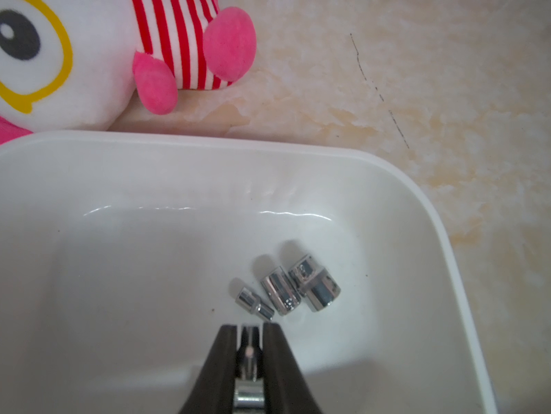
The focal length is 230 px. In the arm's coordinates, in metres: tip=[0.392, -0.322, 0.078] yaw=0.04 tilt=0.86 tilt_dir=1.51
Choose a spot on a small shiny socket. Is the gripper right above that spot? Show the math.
Small shiny socket: at (249, 353)
Spot straight below the gripper: (248, 336)
Offset right in the image: about -0.001 m
Offset up in the image: about -0.004 m
Image right, in the arm's axes = (cos(yaw), sin(yaw)) = (cos(0.04), sin(0.04)) = (0.999, 0.040)
Image up, in the arm's axes = (-sin(yaw), cos(yaw)) = (-0.040, 0.999)
Move = offset right * image right + offset up * image up = -0.001 * (0.999, 0.040) + (-0.004) * (-0.040, 0.999) = (-0.001, -0.004) m
Goal = tip + move = (0.392, -0.322) + (-0.001, -0.004) = (0.391, -0.326) m
Distance to move = sqrt((-0.001)^2 + (-0.004)^2) = 0.004 m
Lined up (within 0.02 m)? 0.004 < 0.02, so yes
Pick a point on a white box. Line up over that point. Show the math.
White box: at (200, 142)
Spot straight below the gripper: (248, 336)
Offset right in the image: about -0.026 m
Offset up in the image: about 0.087 m
Image right, in the arm's axes = (cos(yaw), sin(yaw)) = (cos(0.04), sin(0.04)) = (0.999, 0.040)
Image up, in the arm's axes = (-sin(yaw), cos(yaw)) = (-0.040, 0.999)
Move = offset right * image right + offset up * image up = -0.026 * (0.999, 0.040) + 0.087 * (-0.040, 0.999) = (-0.029, 0.086) m
Goal = tip + move = (0.392, -0.322) + (-0.029, 0.086) = (0.363, -0.236) m
Distance to move = sqrt((-0.029)^2 + 0.086^2) = 0.091 m
Lined up before the move (within 0.02 m)? 0.091 >= 0.02, so no
